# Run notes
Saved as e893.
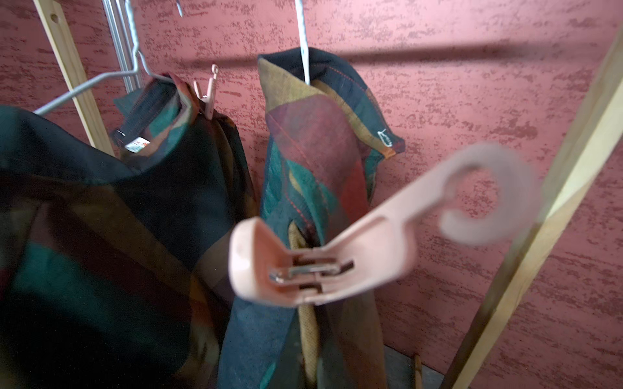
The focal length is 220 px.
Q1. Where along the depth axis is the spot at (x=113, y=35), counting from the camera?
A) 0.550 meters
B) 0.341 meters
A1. A) 0.550 meters

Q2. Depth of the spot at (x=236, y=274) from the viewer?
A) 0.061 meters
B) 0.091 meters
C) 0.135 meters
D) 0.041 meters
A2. A) 0.061 meters

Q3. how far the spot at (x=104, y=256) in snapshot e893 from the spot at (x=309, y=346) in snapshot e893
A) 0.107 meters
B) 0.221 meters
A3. B) 0.221 meters

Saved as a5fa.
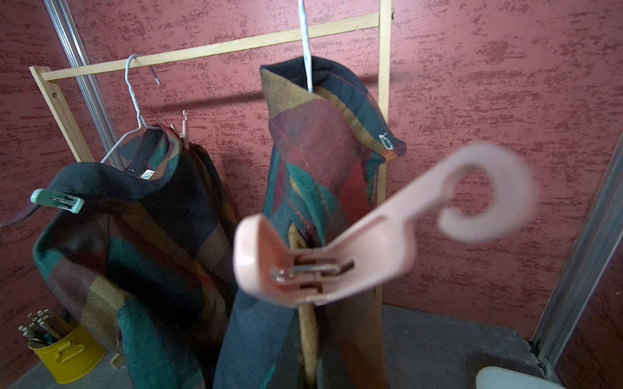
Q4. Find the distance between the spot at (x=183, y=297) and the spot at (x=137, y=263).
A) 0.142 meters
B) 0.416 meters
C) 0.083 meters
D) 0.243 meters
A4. C) 0.083 meters

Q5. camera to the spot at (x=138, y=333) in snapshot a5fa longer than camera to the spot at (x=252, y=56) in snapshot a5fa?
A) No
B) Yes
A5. A) No

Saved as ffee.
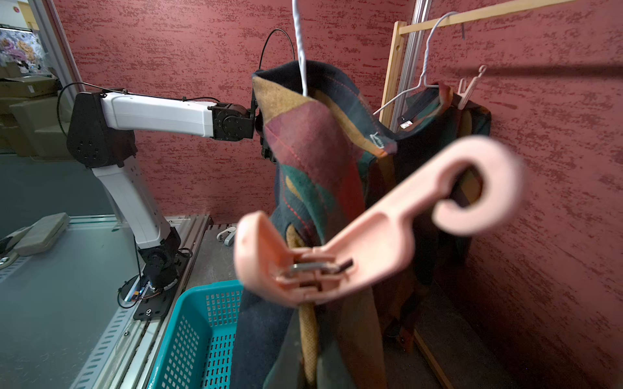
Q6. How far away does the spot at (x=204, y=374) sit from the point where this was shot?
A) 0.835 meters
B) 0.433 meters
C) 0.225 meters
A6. B) 0.433 meters

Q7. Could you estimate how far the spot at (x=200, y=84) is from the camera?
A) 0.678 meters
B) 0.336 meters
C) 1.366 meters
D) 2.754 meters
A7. A) 0.678 meters

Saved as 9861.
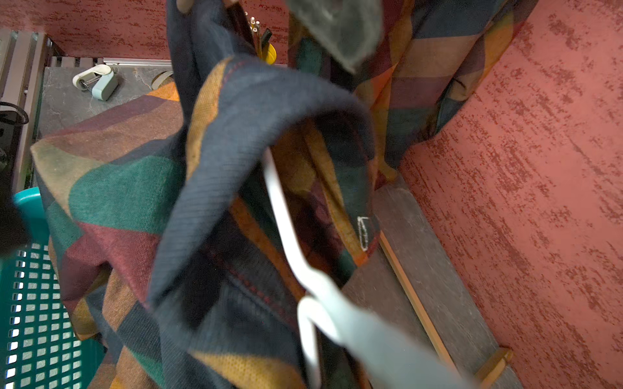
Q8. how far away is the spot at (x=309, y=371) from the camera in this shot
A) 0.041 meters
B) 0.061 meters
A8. B) 0.061 meters

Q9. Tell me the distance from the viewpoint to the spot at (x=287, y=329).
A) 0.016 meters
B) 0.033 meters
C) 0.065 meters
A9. C) 0.065 meters

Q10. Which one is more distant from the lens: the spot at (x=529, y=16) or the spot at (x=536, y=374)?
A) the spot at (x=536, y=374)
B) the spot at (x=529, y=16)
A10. A) the spot at (x=536, y=374)

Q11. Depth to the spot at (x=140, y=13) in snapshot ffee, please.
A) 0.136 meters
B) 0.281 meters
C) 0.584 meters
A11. C) 0.584 meters

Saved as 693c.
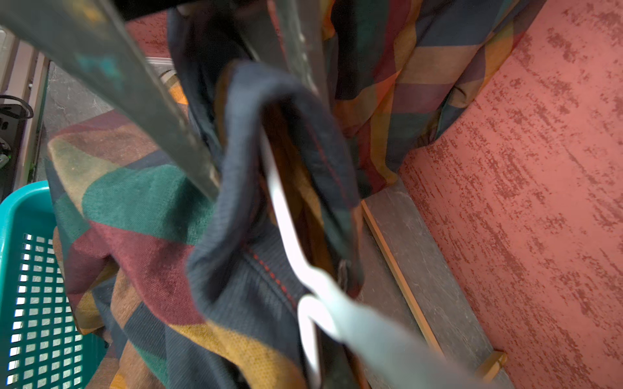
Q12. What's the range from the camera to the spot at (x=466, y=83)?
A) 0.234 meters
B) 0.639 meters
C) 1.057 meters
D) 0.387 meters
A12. D) 0.387 meters

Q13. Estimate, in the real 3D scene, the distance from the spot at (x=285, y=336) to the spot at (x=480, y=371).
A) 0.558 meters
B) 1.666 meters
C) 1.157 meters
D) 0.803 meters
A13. A) 0.558 meters

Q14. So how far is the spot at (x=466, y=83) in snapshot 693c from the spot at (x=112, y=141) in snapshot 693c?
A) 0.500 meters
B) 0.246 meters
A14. A) 0.500 meters

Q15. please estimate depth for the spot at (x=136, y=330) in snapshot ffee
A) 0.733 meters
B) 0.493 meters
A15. B) 0.493 meters

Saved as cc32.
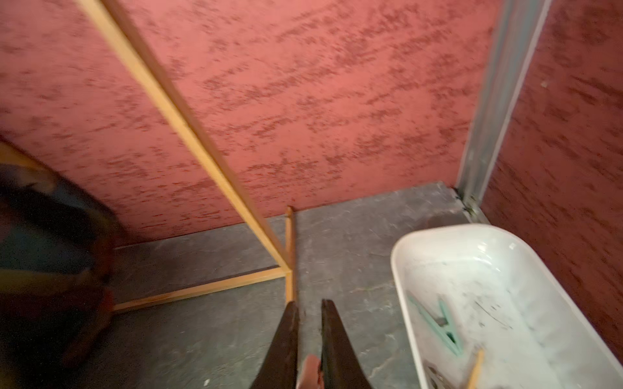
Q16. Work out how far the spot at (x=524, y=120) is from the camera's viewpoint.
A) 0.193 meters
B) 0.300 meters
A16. B) 0.300 meters

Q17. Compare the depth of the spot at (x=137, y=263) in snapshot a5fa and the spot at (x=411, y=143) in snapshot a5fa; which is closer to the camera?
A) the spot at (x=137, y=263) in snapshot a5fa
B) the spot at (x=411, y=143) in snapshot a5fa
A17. A) the spot at (x=137, y=263) in snapshot a5fa

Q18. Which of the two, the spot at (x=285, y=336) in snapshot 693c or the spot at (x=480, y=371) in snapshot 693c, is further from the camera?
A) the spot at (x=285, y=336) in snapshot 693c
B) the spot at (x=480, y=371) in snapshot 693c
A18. B) the spot at (x=480, y=371) in snapshot 693c

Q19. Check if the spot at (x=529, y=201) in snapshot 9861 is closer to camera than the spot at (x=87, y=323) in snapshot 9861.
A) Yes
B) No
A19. B) No

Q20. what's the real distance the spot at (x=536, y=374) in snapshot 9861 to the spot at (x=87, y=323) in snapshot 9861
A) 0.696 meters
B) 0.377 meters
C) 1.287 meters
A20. A) 0.696 meters

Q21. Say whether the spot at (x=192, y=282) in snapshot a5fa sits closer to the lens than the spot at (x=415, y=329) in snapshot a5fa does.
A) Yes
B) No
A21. A) Yes

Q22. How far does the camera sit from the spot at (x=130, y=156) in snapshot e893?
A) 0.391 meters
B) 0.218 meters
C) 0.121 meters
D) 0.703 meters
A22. B) 0.218 meters

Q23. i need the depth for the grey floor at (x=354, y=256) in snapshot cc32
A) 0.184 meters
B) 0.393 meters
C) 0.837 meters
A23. B) 0.393 meters

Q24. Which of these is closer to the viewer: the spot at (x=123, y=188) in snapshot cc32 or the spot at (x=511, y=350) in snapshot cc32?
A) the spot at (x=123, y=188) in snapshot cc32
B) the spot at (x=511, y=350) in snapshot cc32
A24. B) the spot at (x=511, y=350) in snapshot cc32

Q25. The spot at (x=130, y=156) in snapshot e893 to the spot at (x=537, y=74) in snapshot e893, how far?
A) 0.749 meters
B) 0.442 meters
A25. B) 0.442 meters

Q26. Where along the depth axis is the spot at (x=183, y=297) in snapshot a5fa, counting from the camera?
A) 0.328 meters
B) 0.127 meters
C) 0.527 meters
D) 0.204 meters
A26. A) 0.328 meters

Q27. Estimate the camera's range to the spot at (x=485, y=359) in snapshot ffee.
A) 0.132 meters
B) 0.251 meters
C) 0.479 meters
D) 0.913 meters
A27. C) 0.479 meters

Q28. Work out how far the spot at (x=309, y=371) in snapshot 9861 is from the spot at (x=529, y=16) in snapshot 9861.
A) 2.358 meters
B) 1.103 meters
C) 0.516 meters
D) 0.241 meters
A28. C) 0.516 meters

